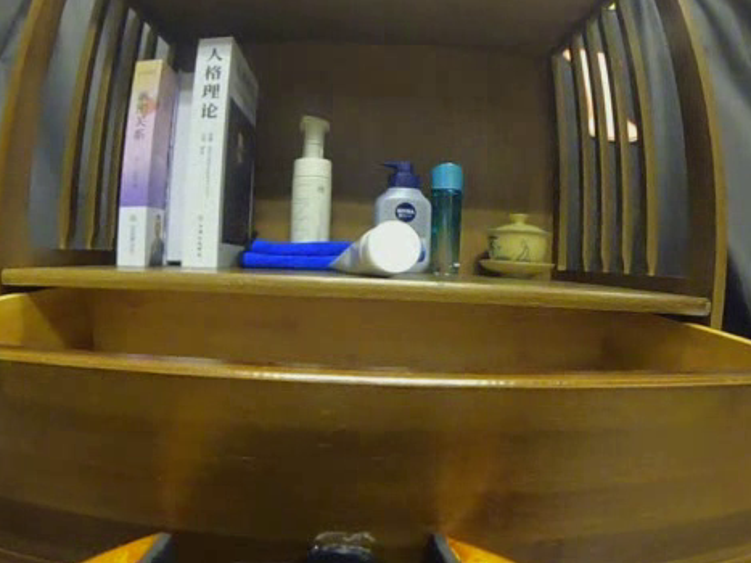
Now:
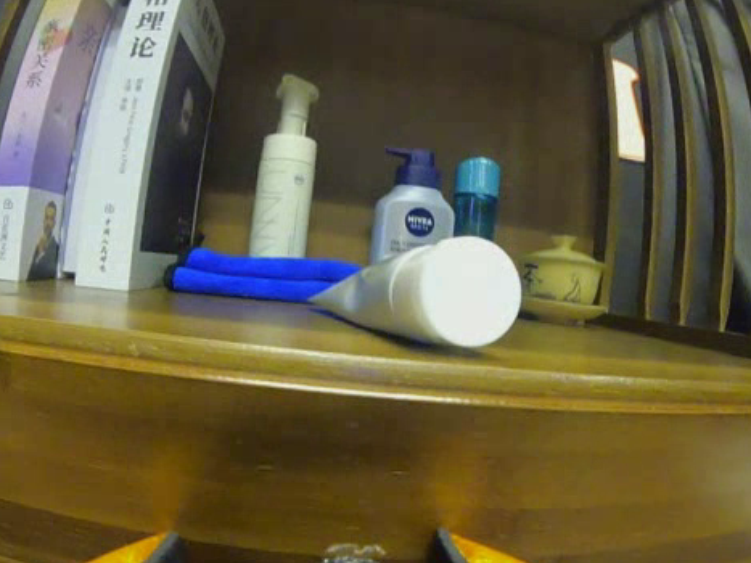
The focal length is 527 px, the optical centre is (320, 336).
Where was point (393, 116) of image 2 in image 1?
[391, 129]
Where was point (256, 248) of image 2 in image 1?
[295, 237]
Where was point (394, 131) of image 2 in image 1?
[393, 140]
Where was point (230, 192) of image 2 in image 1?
[274, 199]
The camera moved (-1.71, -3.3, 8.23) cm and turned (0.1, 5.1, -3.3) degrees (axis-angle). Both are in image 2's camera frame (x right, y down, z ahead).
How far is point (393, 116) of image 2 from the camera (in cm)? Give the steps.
Match in image 1: (391, 129)
Lens distortion: too large to triangulate
Estimated depth ≈ 56.6 cm
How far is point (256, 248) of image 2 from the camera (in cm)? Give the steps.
Match in image 1: (295, 237)
Lens distortion: too large to triangulate
Estimated depth ≈ 48.8 cm
